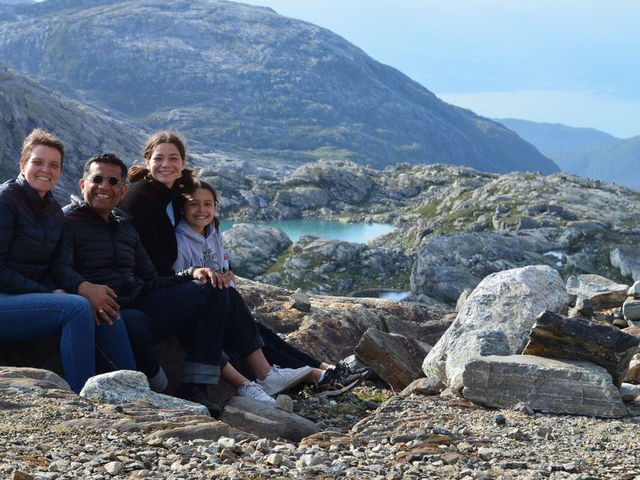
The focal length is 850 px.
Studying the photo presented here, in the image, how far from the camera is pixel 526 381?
40.7ft

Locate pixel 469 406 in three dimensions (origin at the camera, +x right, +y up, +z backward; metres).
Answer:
(2.17, -2.43, -12.42)

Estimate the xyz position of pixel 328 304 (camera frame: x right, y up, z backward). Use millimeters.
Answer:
(189, -1436, -18963)

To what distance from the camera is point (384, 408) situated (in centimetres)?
1264

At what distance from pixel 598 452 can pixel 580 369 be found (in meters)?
2.35

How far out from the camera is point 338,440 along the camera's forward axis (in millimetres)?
10652

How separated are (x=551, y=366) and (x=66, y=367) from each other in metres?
6.98

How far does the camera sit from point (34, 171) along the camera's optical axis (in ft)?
40.1

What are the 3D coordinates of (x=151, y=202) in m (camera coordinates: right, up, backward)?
(-2.79, 0.62, -13.94)

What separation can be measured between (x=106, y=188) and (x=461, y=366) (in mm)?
6222

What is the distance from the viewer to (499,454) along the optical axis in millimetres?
9855

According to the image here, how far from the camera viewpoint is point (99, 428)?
954 cm

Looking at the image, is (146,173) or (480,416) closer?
(480,416)

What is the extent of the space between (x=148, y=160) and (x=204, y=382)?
403 cm

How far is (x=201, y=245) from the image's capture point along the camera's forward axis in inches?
564

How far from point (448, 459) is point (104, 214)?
21.5 ft

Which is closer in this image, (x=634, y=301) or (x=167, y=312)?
(x=167, y=312)

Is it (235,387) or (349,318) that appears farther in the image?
(349,318)

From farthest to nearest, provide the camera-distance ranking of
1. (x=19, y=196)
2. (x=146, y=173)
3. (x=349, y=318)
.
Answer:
(x=349, y=318), (x=146, y=173), (x=19, y=196)

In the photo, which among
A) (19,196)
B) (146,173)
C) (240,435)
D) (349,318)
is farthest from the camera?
(349,318)

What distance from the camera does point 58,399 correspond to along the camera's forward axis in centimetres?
1043

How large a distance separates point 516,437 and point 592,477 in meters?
1.81

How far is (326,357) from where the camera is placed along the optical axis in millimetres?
16833
